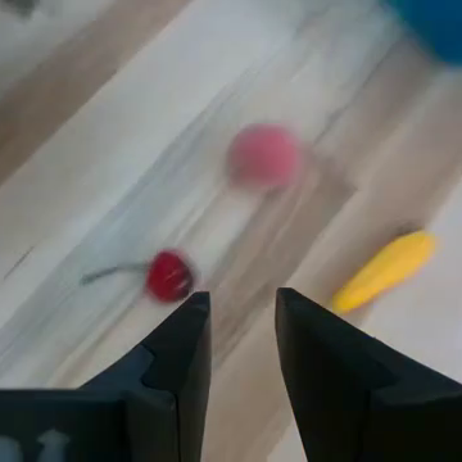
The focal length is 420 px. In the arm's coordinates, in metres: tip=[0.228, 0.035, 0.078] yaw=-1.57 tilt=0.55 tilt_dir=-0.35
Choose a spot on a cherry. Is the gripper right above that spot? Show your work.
Cherry: pixel (167, 275)
Where the gripper would land: (185, 306)
Error right in the picture ~ -0.009 m
Error up in the picture ~ 0.015 m
Picture right, in the arm's axes = (cos(yaw), sin(yaw)) = (cos(-1.57), sin(-1.57)) = (0.001, -1.000)
Picture up, in the arm's axes = (-sin(yaw), cos(yaw)) = (1.000, 0.001)
Move = error right * picture right + error up * picture up = -0.009 * (0.001, -1.000) + 0.015 * (1.000, 0.001) = (0.015, 0.009) m
Goal = tip + move = (0.228, 0.035) + (0.015, 0.009) = (0.243, 0.044) m
Length of the move = sqrt(0.015**2 + 0.009**2) = 0.017 m
Lined up (within 0.02 m)? 0.017 < 0.02, so yes
